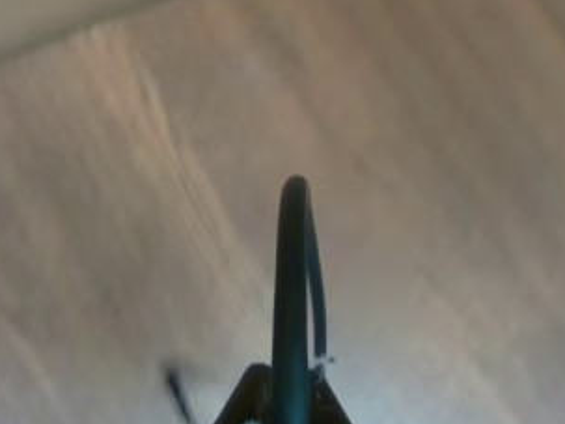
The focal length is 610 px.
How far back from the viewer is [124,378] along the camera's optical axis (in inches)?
17.01

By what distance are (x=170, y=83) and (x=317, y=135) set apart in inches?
5.07

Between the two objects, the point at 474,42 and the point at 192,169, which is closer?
the point at 192,169

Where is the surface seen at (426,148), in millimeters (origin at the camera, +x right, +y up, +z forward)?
(125, 55, 524)

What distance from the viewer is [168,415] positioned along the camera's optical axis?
1.416 ft

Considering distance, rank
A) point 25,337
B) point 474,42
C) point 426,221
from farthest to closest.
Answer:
point 474,42 > point 426,221 > point 25,337

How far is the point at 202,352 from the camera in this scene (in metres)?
0.446

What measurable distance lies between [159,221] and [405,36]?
28.0 cm

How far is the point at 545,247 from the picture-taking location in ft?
1.713

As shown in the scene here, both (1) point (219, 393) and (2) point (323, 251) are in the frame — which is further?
(2) point (323, 251)

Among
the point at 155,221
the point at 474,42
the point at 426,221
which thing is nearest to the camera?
the point at 155,221

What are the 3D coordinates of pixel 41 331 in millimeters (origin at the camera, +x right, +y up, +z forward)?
(-168, -83, 429)

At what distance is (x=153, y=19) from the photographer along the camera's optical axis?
0.505 meters

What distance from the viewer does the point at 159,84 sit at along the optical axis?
492 millimetres

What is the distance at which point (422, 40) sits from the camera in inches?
21.71

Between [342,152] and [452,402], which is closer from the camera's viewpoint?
[452,402]

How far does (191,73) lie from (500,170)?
282 mm

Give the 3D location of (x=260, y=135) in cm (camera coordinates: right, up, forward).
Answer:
(-1.8, 6.3, 49.7)

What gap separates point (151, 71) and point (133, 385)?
24.4 cm

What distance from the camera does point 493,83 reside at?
555 millimetres

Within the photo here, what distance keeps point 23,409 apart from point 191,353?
0.383 feet

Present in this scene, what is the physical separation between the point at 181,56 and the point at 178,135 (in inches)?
2.77

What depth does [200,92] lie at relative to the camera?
497 millimetres
